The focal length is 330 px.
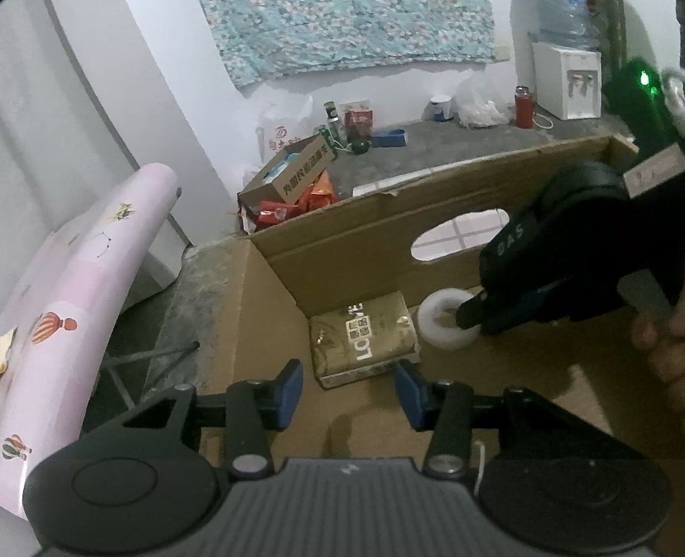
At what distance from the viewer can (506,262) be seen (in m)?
0.144

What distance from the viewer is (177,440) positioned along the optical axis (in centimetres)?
6.3

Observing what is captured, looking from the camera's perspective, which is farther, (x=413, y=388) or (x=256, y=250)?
(x=256, y=250)

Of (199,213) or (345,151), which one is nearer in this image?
(199,213)

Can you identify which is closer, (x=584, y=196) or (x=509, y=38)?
(x=584, y=196)

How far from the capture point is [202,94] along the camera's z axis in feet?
3.352

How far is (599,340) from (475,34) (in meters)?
1.599

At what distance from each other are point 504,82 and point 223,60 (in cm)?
137.7

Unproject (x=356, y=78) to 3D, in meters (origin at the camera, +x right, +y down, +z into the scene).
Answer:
(0.063, -0.944, 1.341)

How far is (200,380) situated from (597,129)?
6.228 ft

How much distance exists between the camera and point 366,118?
144.6 cm

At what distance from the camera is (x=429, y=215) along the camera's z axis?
0.715 feet

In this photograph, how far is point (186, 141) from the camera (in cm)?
96.1

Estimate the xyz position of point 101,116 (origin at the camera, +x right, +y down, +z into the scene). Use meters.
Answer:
(-0.850, -0.576, 0.819)

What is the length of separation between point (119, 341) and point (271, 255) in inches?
46.34

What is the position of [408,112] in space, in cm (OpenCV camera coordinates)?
(32.4, -82.8, 147.0)

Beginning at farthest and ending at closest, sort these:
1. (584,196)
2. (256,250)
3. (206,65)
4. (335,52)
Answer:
(335,52)
(206,65)
(256,250)
(584,196)

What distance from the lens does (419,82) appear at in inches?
53.22

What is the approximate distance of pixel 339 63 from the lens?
1.277 m

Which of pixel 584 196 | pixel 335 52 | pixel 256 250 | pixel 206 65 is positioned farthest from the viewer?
pixel 335 52

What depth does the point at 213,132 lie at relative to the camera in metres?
1.069

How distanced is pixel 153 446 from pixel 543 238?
0.154 metres

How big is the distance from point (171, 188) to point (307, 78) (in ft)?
3.192
